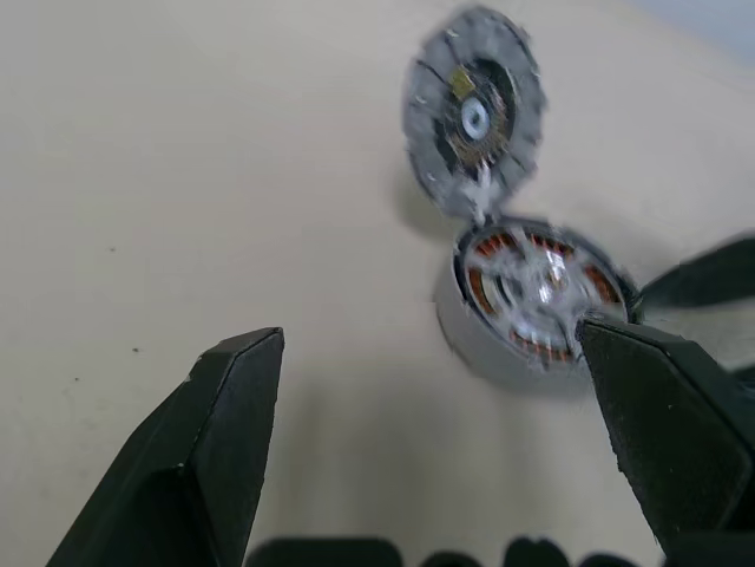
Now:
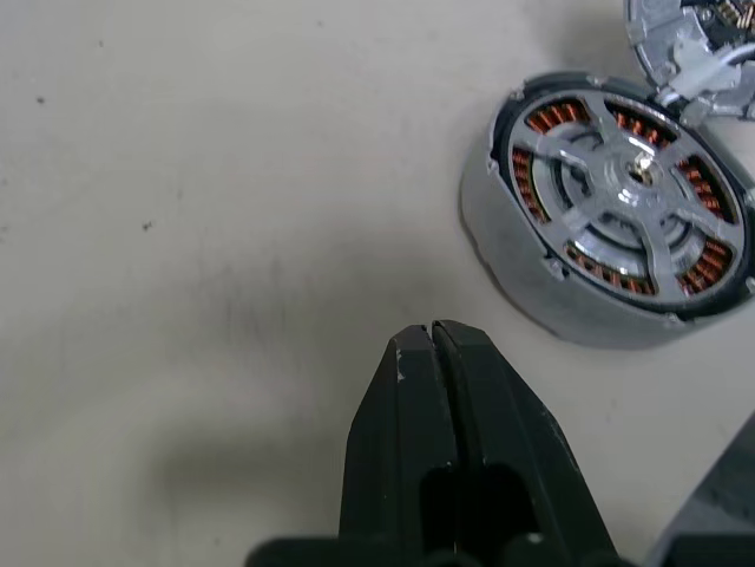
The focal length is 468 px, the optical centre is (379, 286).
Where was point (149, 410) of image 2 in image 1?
out of view
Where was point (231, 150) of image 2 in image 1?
hidden
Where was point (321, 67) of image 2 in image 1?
[353, 329]
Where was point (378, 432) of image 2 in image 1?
on the gripper
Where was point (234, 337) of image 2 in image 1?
out of view
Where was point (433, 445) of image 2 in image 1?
on the gripper
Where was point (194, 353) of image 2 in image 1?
out of view
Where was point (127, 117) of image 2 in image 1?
hidden
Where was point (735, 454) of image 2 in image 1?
out of view
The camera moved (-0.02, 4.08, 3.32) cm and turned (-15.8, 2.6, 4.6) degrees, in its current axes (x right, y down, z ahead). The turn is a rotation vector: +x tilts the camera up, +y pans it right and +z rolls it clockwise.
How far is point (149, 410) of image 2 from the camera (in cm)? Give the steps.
Match in image 1: out of view, so can't triangulate
Estimated depth ≈ 10.6 cm
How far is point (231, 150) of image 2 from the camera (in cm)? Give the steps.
Match in image 1: hidden, so can't triangulate
Estimated depth ≈ 13.9 cm
